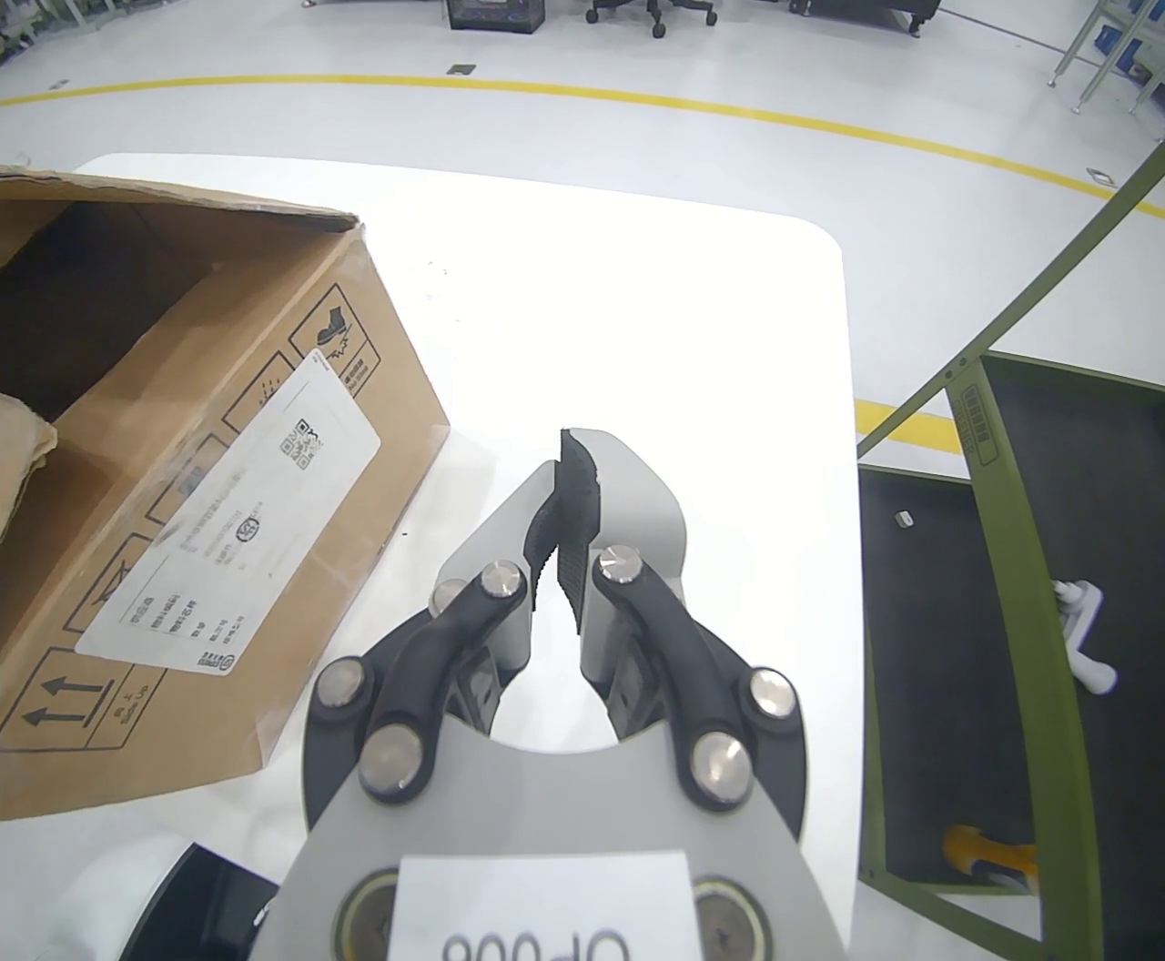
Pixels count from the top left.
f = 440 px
The object referred to as the white label at (200, 591) is roughly 129 mm long.
The distance between the lens and the white label at (200, 591) is 161 mm.
Going straight from the brown cardboard box at (184, 341) to the white label at (200, 591) covers 95 mm.
